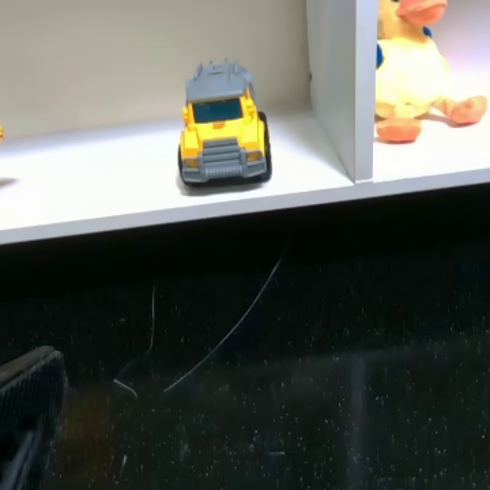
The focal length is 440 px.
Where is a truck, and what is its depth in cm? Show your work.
Location: (223, 151)
Edges: (218, 63), (226, 183)
Size in pixels = √((226 − 218)² + (183 − 63)²) = 120 px
Real size ≈ 8.3 cm
Depth = focal length × real size / size in pixels = 440 × 8.3 / 120 = 30.4 cm
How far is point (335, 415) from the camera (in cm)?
26.1
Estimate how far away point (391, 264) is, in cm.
37.8
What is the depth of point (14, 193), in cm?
34.6
